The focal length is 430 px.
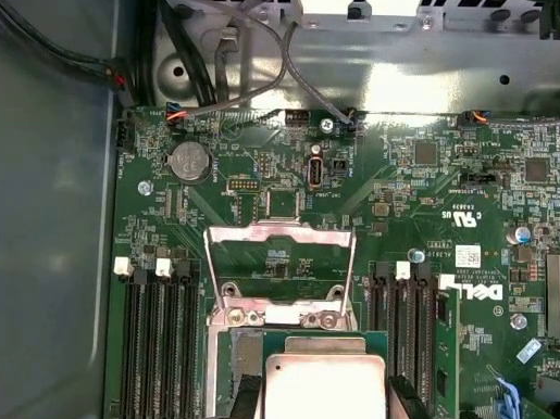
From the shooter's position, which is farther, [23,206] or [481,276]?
[481,276]

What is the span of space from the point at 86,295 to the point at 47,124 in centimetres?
8.3

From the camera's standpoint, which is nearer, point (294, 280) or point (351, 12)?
point (351, 12)

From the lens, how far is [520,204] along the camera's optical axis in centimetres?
21.7

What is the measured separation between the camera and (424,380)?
211mm

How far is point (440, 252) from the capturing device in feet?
0.714

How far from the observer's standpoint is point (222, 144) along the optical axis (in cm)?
22.9

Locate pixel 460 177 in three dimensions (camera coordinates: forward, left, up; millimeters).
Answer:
(219, -94, 17)

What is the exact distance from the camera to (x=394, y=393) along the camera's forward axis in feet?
0.426

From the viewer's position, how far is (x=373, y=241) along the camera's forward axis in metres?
0.220

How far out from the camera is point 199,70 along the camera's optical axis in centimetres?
24.4

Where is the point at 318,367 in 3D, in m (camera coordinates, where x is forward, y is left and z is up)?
(0.143, -0.013, -0.053)

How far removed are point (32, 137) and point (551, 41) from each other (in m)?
0.267

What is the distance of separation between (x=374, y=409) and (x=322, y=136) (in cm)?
13.6

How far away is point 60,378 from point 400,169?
0.187 m

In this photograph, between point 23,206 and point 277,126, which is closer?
point 23,206

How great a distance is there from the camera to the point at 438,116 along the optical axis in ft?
0.732
